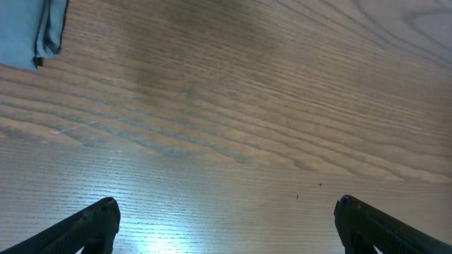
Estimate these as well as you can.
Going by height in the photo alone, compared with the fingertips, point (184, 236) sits lower.
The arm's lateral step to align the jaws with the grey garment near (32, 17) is 16.6cm to the left.
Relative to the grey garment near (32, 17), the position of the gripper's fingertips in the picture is lower.
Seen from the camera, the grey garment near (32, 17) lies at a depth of 19.4cm.
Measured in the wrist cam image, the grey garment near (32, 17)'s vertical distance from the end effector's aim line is 7.1cm up.
